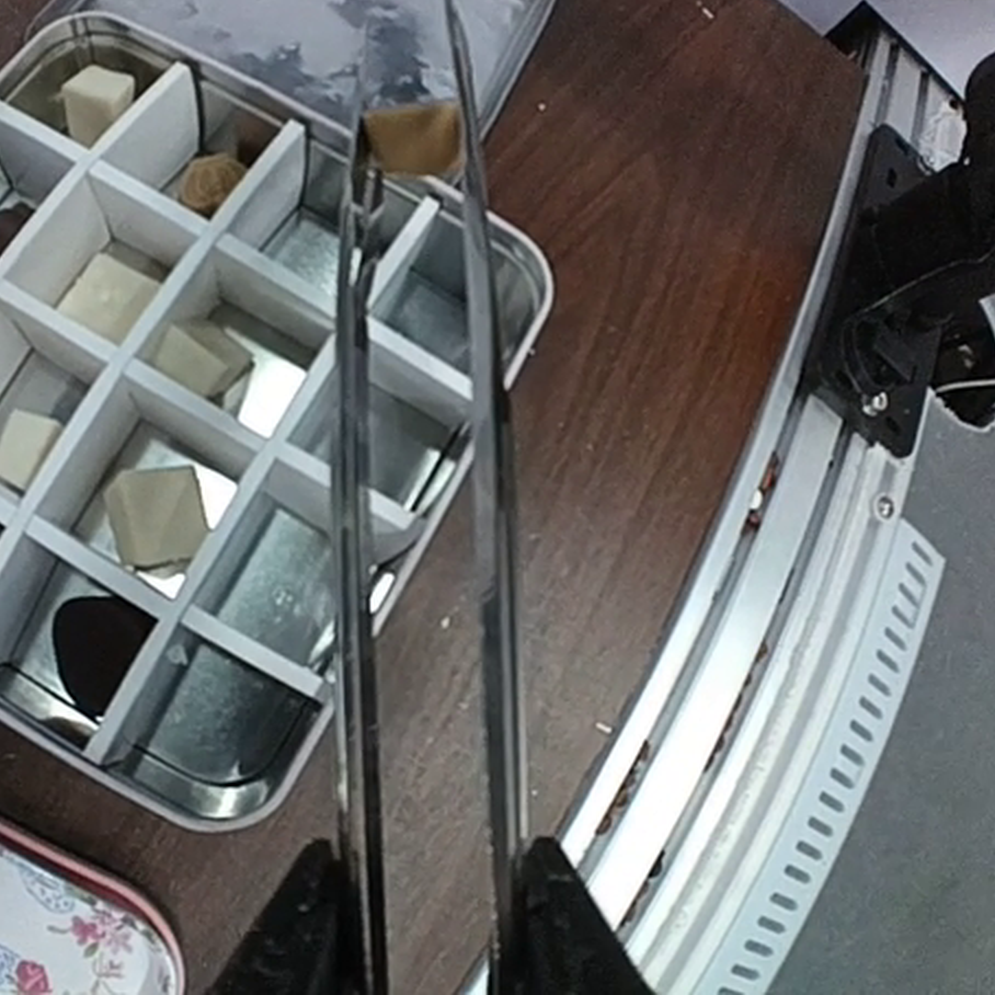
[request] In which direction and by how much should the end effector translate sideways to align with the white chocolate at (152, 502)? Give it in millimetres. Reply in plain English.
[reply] It comes to 77 mm to the left.
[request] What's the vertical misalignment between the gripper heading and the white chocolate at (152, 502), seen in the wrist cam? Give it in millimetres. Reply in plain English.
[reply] You need 3 mm up.
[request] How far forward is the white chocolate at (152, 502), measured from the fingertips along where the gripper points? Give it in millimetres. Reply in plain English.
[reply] I'd say 113 mm.
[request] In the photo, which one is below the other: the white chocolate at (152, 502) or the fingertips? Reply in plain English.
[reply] The fingertips appear below the white chocolate at (152, 502) in the photo.
